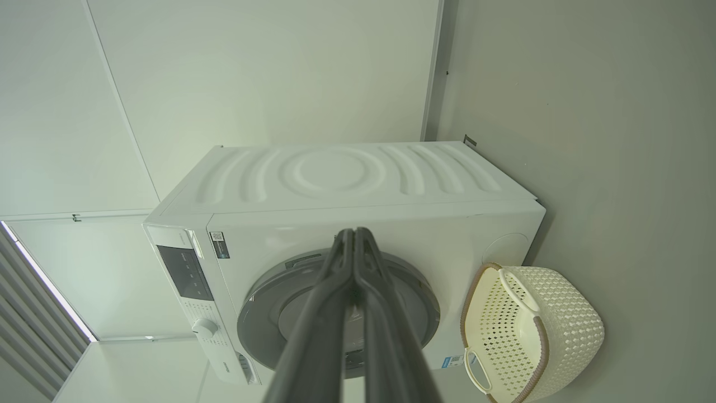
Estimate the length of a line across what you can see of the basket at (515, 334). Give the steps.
Physical size: about 30.8 cm
Opposite edges: (461, 329), (601, 343)
Size in the image = sqrt((601 - 461)^2 + (343 - 329)^2) = 141 px
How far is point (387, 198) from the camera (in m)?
0.580
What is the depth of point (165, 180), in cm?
113.7
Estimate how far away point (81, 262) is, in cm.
121.8
